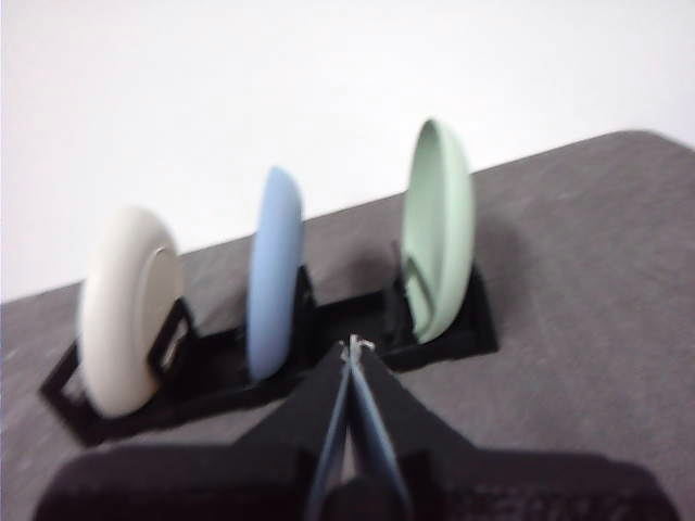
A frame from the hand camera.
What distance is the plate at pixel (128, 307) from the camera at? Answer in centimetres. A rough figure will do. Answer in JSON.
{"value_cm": 39}
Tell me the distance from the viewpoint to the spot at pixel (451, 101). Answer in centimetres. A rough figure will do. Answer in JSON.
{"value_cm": 73}
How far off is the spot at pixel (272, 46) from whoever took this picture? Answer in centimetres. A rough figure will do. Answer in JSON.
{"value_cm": 68}
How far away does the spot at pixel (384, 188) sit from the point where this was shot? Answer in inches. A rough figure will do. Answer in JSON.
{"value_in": 31}
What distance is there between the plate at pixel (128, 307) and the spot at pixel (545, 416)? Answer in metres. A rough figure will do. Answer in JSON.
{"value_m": 0.33}
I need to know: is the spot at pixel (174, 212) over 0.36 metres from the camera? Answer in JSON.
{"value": true}
